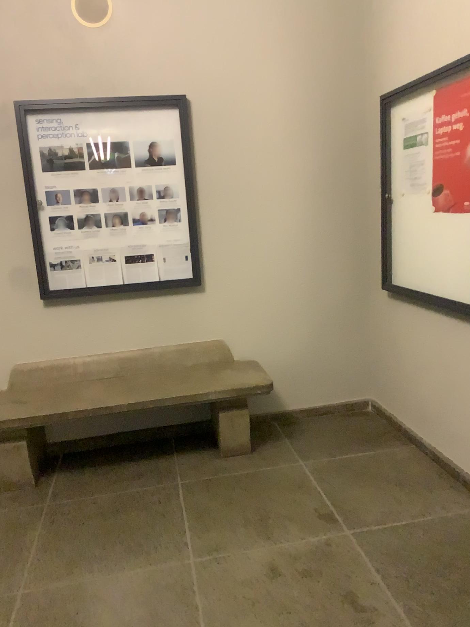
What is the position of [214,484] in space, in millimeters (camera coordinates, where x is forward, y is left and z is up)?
(2865, 110, -899)

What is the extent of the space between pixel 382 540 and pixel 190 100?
2552 mm

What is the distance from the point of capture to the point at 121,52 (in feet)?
10.1

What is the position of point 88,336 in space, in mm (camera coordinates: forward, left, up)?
(3349, 904, -140)

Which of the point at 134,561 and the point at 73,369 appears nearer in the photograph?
the point at 134,561

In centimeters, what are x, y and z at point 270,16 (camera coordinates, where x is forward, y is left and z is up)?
(318, -21, 176)

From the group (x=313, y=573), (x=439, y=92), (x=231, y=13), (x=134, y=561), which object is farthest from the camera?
(x=231, y=13)

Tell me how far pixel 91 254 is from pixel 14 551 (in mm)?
1640

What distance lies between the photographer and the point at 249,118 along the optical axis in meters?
3.27

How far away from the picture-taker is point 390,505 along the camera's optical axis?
256 cm

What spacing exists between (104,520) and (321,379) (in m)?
1.70

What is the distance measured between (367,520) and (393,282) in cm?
145

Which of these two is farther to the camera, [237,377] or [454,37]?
[237,377]

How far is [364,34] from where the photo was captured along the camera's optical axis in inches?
130

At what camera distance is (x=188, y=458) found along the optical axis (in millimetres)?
3180

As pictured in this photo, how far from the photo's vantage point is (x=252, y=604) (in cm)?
199

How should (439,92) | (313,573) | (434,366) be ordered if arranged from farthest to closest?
(434,366), (439,92), (313,573)

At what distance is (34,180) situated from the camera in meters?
3.11

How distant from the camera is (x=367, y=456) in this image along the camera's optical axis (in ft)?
10.0

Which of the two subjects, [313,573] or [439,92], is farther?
[439,92]

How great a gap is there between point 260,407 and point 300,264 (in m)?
1.00

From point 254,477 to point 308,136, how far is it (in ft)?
6.73

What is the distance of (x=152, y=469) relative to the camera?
3.09 metres
